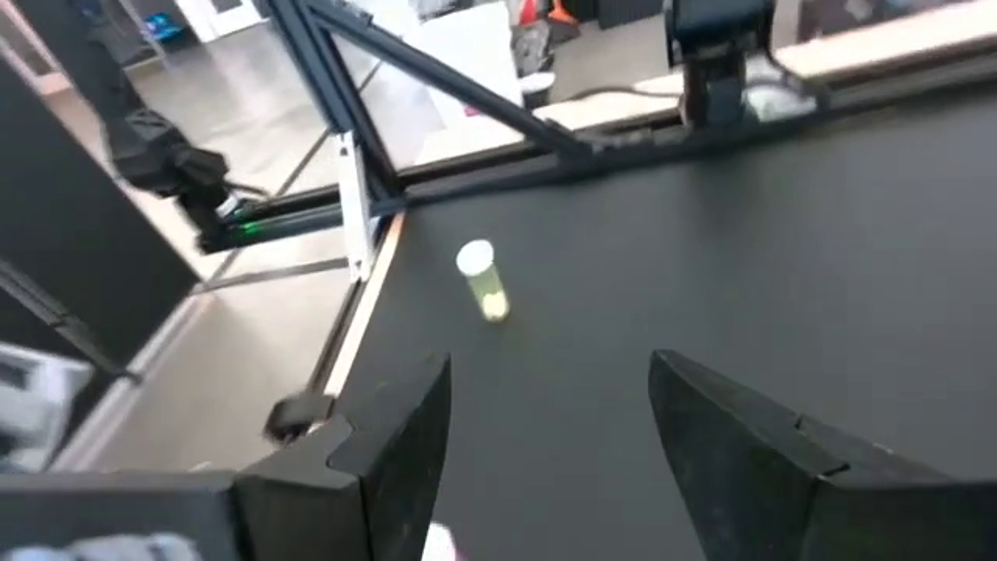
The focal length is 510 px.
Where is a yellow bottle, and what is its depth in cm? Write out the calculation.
Location: (483, 281)
Endpoints: (471, 242), (493, 322)
Size in pixels = √((493 - 471)² + (322 - 242)²) = 83 px
Actual size ≈ 6.7 cm
Distance from the camera = focal length × actual size / size in pixels = 510 × 6.7 / 83 = 41.2 cm
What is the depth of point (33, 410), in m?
1.008
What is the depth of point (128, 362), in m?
1.934
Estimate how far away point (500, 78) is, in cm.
214.5
